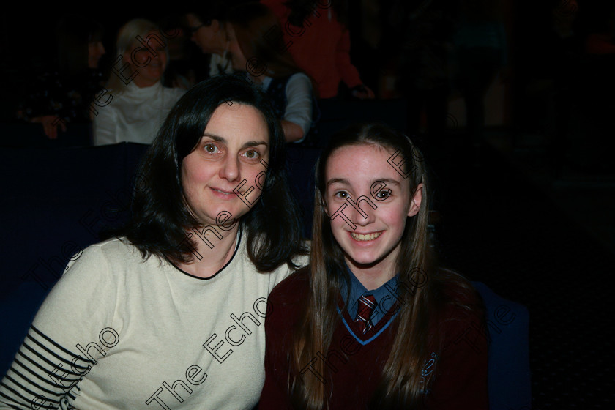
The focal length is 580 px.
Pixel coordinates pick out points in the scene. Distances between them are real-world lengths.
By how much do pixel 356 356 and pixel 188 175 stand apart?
582 mm

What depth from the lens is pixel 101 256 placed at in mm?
1271

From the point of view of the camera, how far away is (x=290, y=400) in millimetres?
1349

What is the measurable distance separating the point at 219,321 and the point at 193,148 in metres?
0.41

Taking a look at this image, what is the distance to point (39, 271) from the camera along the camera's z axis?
187 centimetres

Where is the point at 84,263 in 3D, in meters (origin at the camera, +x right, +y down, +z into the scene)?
(-0.48, 0.13, 1.26)

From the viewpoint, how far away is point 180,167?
4.69ft

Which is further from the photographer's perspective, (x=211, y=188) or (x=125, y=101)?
(x=125, y=101)

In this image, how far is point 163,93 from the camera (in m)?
3.15

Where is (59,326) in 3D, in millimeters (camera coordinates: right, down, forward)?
(-517, 254, 1212)

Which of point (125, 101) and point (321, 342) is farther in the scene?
point (125, 101)

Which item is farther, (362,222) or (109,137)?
(109,137)

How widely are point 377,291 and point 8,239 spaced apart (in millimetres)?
1170

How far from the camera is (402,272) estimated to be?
56.5 inches

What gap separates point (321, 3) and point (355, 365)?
8.72 ft

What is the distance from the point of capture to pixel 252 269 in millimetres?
1449

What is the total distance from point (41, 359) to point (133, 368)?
19 centimetres

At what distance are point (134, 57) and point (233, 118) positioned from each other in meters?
1.92

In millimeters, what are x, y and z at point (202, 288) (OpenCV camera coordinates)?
(-242, 192, 1340)

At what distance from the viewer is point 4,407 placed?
47.1 inches

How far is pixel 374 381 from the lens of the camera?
52.4 inches
